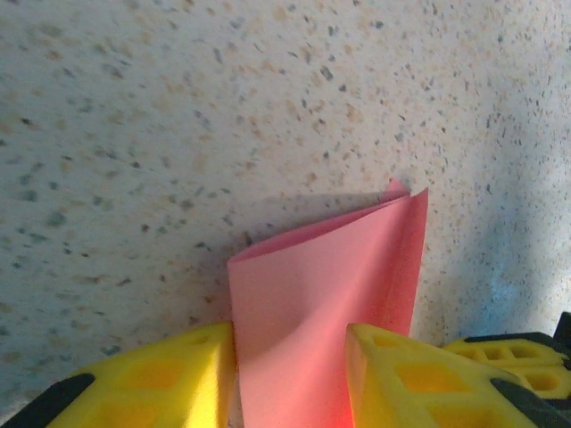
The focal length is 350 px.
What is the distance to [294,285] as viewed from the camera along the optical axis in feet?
0.35

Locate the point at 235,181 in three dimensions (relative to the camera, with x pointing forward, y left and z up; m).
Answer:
(0.097, 0.014, 0.009)

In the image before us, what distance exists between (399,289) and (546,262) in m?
0.15

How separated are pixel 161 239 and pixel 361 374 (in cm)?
5.7

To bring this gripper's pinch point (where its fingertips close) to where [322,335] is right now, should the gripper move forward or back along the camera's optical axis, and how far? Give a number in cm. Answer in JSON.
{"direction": "forward", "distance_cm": 2.6}

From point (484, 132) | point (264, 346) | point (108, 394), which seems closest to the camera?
point (108, 394)

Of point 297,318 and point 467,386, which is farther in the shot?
point 297,318

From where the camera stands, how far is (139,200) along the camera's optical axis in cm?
8.4

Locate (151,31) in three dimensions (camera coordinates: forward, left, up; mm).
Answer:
(79, 31, 42)

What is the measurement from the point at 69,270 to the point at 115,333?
0.79 inches

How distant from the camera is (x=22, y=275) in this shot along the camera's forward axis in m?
0.07

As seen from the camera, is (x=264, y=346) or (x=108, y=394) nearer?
(x=108, y=394)

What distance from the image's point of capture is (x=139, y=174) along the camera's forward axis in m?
0.08

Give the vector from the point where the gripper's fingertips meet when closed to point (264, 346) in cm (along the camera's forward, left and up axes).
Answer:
(1.3, 0.8, -0.6)

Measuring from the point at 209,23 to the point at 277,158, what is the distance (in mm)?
39

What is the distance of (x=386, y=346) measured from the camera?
0.251 ft

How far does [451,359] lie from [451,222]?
0.331ft

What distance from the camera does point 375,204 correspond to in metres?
0.13

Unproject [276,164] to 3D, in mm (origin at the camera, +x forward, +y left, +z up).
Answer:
(103, 3, 15)

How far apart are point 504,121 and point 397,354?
0.15 metres

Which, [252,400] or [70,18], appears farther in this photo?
[252,400]

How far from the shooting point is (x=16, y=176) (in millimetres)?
70

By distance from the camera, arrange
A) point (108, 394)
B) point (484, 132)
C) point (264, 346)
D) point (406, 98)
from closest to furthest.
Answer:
point (108, 394) → point (264, 346) → point (406, 98) → point (484, 132)

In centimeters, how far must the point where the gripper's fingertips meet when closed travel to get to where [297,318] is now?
1.7

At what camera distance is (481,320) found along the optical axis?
0.19m

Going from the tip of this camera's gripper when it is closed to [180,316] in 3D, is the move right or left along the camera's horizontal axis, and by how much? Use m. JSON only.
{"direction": "left", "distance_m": 0.030}

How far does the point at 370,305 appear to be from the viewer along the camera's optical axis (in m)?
0.13
